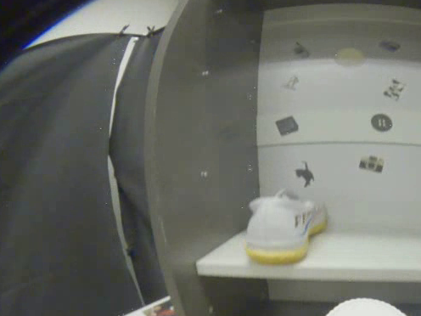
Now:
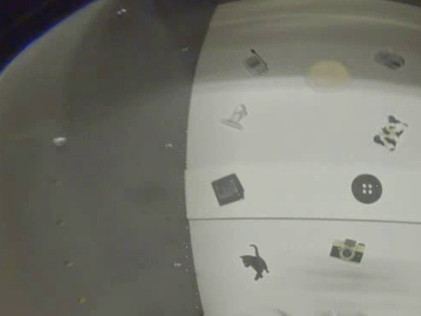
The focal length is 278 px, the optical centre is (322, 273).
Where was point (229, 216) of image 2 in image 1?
[288, 142]
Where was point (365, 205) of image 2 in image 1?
[381, 133]
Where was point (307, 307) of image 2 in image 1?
[344, 208]
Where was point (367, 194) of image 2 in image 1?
[382, 126]
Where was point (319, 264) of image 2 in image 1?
[352, 173]
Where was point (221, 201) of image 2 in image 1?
[282, 133]
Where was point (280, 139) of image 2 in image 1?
[321, 95]
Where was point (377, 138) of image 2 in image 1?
[386, 93]
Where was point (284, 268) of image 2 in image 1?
[326, 177]
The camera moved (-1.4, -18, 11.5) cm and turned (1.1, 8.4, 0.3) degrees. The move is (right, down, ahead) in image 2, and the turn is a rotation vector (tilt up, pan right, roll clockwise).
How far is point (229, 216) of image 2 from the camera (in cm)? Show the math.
In image 1: (288, 142)
Lens distortion: too large to triangulate
Depth ≈ 32.7 cm
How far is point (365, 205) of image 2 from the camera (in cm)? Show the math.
In image 1: (381, 133)
Lens distortion: too large to triangulate
Depth ≈ 32.9 cm
